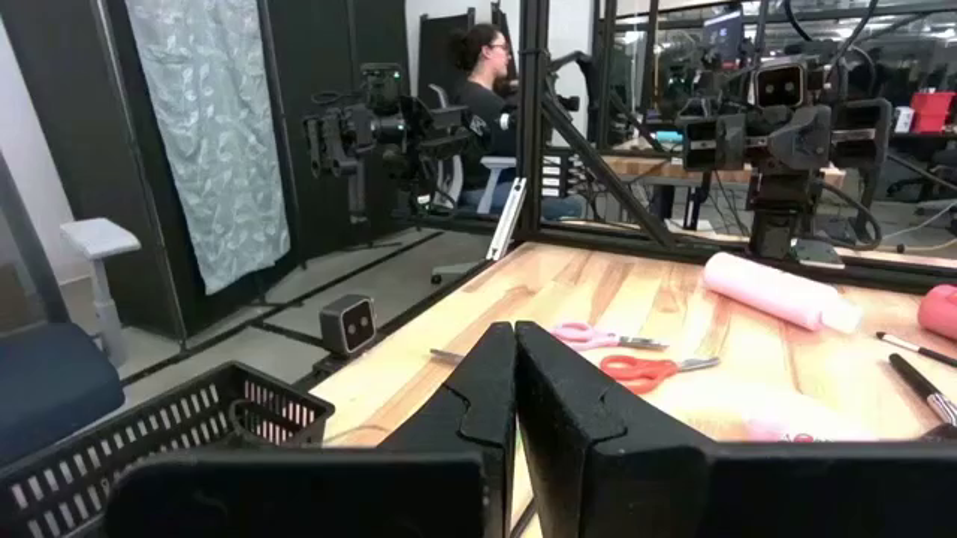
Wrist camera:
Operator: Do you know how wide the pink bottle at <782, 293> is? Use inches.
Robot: Around 2 in.
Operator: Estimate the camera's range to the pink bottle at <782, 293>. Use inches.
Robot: Around 21 in.
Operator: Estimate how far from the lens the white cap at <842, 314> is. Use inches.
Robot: Around 19 in.
